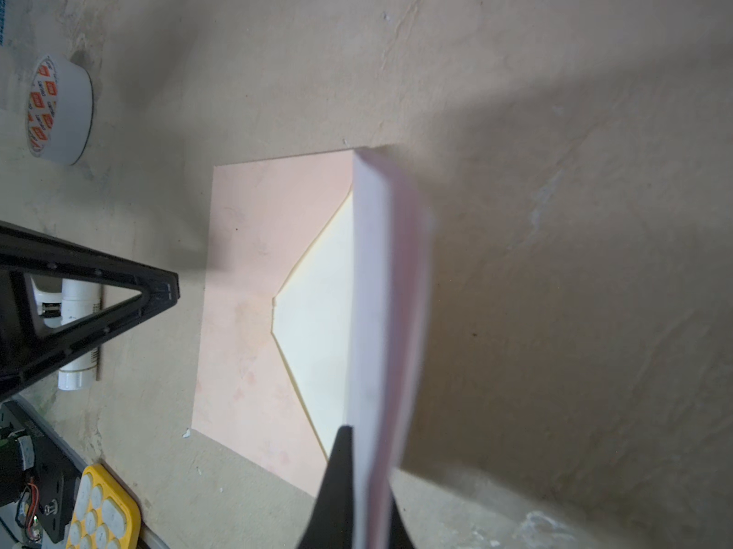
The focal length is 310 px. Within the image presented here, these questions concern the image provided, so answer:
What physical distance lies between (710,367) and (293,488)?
6.85 inches

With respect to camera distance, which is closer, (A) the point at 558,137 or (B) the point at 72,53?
(A) the point at 558,137

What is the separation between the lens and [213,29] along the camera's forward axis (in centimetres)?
19.8

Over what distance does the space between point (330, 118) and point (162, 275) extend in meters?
0.112

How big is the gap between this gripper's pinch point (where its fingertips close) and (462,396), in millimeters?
51

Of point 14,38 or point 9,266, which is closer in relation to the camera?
point 9,266

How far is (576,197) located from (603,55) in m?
0.044

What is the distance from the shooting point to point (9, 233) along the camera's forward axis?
121 mm

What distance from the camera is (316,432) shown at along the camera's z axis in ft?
0.511

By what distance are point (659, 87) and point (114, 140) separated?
13.93 inches

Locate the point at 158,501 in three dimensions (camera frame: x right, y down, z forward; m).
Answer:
(-0.152, 0.155, 0.221)

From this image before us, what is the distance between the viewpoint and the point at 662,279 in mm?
97

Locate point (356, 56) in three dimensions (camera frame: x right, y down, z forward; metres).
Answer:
(-0.005, -0.098, 0.147)

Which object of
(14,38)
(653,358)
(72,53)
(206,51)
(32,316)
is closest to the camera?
(653,358)

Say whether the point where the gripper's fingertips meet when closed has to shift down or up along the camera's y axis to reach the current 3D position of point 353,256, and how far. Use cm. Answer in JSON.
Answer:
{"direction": "up", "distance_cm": 5.7}

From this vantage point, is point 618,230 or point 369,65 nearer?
point 618,230

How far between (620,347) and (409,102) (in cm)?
11.5

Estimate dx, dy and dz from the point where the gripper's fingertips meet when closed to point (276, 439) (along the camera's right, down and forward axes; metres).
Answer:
(-0.045, 0.035, 0.074)

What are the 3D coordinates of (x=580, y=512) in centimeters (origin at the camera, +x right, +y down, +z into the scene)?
(7.1, 7.4, 10.6)

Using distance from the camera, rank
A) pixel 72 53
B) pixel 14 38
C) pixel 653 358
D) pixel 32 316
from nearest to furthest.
pixel 653 358 < pixel 32 316 < pixel 72 53 < pixel 14 38

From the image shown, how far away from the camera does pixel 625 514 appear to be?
10.1cm

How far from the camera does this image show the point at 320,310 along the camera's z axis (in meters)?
0.155

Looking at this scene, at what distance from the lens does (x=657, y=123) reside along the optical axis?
0.320ft

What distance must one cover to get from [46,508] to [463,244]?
438 mm

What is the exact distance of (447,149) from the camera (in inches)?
4.99

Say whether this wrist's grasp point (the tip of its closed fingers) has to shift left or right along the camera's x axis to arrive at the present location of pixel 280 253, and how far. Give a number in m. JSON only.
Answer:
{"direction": "left", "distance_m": 0.042}

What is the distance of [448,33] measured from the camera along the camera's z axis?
127 mm
